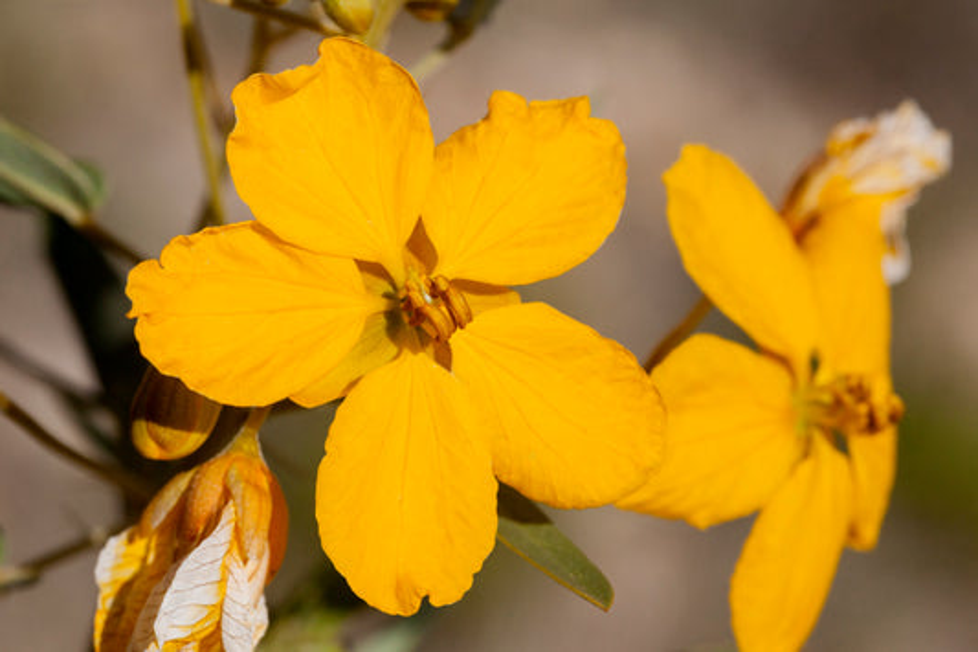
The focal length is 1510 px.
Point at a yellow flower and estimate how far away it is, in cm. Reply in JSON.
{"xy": [410, 314], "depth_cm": 8.3}
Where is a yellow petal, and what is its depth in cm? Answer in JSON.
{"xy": [406, 487], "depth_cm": 8.0}
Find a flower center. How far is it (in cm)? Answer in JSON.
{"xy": [852, 406], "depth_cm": 10.1}
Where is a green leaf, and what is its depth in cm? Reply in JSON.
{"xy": [549, 548], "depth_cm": 8.8}
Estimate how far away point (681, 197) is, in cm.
9.4
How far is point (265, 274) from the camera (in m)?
0.079
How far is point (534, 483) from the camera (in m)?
0.083
